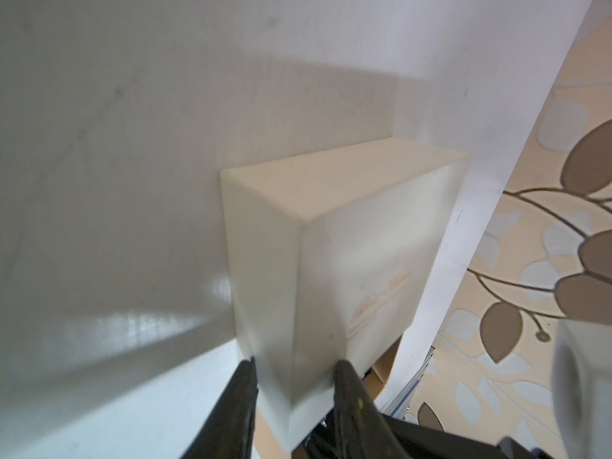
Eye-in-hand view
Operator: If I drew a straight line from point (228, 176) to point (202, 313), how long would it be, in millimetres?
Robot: 46 millimetres
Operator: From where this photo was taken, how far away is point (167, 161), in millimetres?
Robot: 59 millimetres
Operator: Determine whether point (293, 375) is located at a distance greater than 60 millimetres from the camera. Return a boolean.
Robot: true
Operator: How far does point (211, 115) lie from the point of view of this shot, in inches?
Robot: 2.4 inches
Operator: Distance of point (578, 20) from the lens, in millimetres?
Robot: 298 millimetres
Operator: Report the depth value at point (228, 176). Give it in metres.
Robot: 0.067 metres
